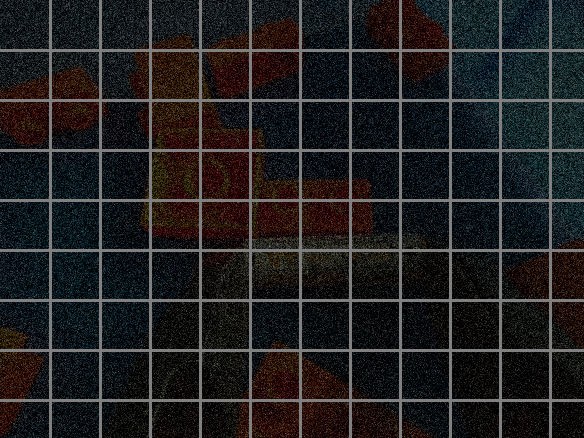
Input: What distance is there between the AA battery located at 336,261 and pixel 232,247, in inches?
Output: Somewhere around 1.1 inches.
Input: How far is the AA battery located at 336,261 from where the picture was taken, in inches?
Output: About 3.7 inches.
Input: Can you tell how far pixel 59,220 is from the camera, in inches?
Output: Roughly 4.2 inches from the viewpoint.
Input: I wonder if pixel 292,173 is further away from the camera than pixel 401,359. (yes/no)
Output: yes
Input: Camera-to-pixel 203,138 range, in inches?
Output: Approximately 4.2 inches.
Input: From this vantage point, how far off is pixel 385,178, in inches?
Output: Somewhere near 4.4 inches.
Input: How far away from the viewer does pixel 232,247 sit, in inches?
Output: I'd estimate 3.8 inches.
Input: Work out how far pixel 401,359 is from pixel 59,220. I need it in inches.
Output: Estimated: 4.2 inches.
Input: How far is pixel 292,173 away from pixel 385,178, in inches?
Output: Roughly 1.1 inches in a straight line.
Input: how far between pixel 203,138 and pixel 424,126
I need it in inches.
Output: About 2.8 inches.
